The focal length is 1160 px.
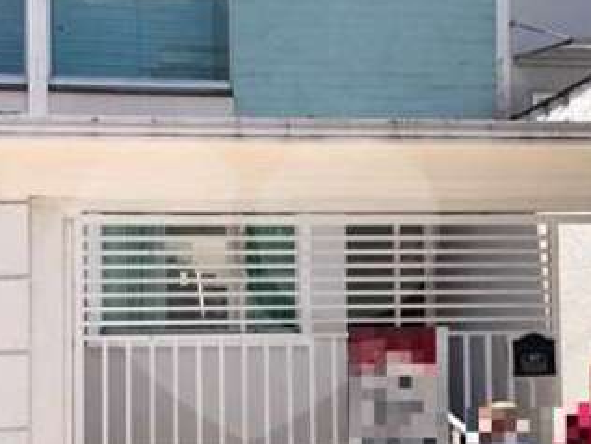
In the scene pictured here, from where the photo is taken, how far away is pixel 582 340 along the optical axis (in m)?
8.43

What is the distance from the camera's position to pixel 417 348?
18.1 ft

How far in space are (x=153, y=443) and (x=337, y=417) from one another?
89 centimetres

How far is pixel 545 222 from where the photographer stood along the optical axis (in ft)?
18.5

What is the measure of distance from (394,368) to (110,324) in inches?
54.0

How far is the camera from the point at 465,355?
5595 mm

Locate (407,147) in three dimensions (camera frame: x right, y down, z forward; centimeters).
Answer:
(50, -33, 520)

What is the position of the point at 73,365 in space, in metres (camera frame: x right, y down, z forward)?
(-1.02, 0.66, 5.28)

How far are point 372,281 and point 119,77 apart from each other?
6781 millimetres

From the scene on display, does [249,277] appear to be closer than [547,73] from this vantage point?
Yes

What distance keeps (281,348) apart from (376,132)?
1.16 metres

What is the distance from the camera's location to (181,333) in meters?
5.66

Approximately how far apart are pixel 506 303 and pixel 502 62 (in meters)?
7.19

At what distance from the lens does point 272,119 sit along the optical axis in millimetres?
5021

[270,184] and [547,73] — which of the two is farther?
[547,73]

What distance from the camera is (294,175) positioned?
5.38m

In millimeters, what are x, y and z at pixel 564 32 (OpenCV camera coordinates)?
(2835, -1997, 12507)

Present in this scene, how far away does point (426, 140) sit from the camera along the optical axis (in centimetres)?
512

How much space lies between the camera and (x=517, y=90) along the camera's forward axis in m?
12.4

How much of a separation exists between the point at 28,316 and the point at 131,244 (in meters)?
0.71

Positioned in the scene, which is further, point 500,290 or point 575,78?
point 575,78
